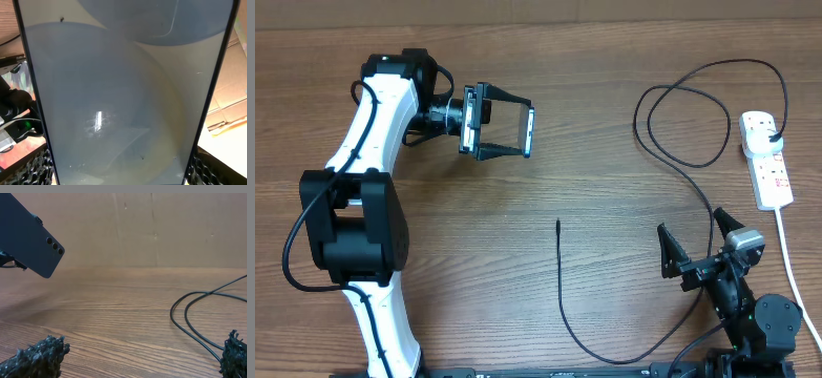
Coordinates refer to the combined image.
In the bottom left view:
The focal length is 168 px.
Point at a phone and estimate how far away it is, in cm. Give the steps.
Pixel: (19, 236)
Endpoints: (4, 253), (30, 213)
Size in the image = √((30 − 4)² + (253 − 213)²) = 48 px
True size ≈ 7.7 cm
Distance = focal length × true size ÷ size in the image = 168 × 7.7 ÷ 48 = 27.0 cm
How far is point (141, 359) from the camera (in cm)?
30.0
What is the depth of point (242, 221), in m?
0.497
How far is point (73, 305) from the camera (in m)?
0.482
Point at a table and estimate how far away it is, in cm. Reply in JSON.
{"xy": [114, 321], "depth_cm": 40.0}
